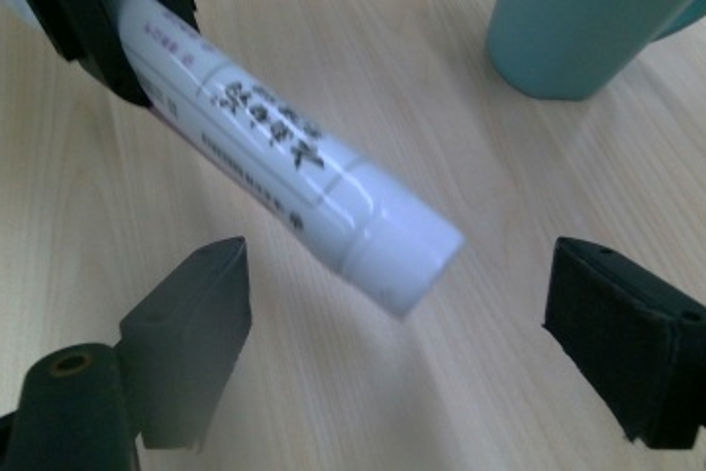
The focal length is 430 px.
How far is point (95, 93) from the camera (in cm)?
20.2
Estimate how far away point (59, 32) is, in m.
0.119
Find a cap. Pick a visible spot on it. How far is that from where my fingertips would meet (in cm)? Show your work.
Where the fingertips would meet: pixel (395, 260), depth ~ 11.2 cm
Cap: pixel (403, 258), depth ~ 9.7 cm
Forward = object depth - fingertip depth = 9.7 - 11.2 = -1.5 cm
Right of the fingertips ~ 0.0 cm
Down from the fingertips ~ -0.1 cm
Distance = sqrt(forward**2 + right**2 + down**2) = sqrt((-1.5)**2 + 0.0**2 + (-0.1)**2) = 1.5 cm
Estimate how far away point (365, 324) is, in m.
0.168
